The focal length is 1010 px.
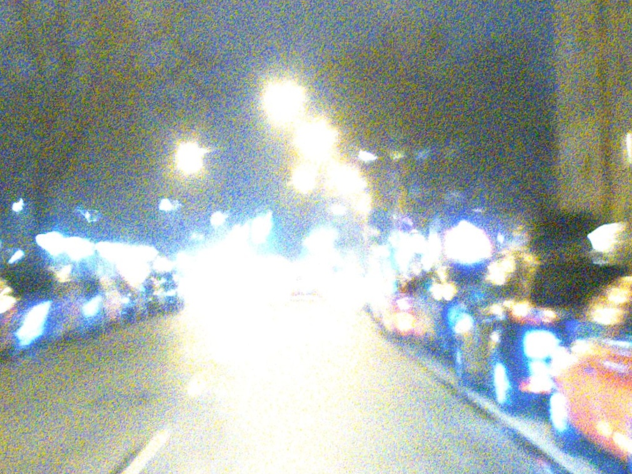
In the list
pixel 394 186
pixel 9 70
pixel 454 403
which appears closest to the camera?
pixel 454 403

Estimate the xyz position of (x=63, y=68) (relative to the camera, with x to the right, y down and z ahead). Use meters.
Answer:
(-9.32, -5.92, 37.59)

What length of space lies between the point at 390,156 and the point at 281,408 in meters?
22.5

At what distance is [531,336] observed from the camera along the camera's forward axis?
10.4m

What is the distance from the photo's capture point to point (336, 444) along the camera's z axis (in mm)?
8911

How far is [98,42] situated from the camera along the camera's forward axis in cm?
3680

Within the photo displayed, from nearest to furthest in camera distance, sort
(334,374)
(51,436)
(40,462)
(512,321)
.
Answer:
(40,462), (51,436), (512,321), (334,374)

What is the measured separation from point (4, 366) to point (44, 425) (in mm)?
7398

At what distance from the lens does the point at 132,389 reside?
1267 centimetres

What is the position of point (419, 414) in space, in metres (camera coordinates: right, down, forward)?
(1.12, 1.82, 10.83)

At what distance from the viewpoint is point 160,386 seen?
13174mm

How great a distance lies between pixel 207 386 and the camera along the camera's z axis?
44.4 ft

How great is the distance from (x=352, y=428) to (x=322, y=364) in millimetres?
6785

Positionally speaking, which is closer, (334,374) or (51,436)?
(51,436)

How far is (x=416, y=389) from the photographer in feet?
43.1

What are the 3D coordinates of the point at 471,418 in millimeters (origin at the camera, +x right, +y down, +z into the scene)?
(1638, 1816, 10534)

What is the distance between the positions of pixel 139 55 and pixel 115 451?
33.7 metres

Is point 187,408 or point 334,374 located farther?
point 334,374

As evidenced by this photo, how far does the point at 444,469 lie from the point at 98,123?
3495 centimetres

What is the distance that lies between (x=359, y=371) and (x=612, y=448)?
8626 millimetres

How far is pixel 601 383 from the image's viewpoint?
7388 mm

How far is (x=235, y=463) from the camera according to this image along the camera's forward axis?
817 cm

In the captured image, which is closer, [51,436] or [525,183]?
[51,436]
